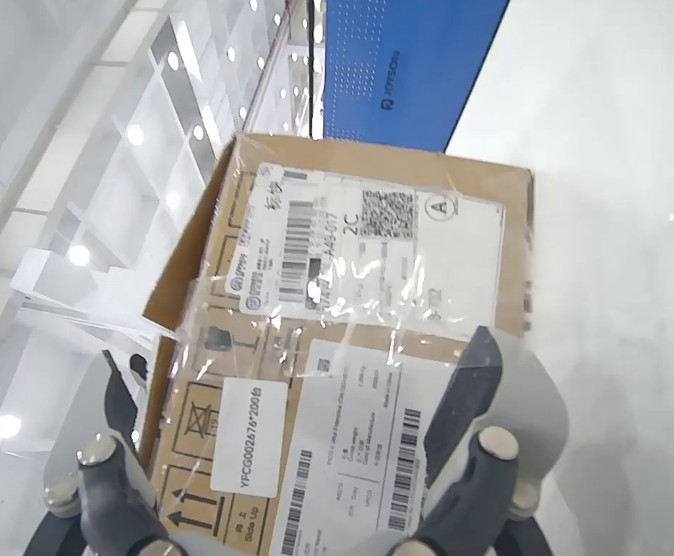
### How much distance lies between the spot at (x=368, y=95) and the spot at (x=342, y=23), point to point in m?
0.46 meters

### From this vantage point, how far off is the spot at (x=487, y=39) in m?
2.08 meters

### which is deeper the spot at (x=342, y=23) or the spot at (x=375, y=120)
the spot at (x=375, y=120)

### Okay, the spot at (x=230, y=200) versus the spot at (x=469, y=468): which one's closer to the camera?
the spot at (x=469, y=468)

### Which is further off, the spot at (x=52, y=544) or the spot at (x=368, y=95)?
the spot at (x=368, y=95)

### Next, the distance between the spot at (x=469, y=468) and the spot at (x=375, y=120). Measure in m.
2.73 meters

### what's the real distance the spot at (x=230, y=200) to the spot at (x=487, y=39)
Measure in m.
2.43 meters

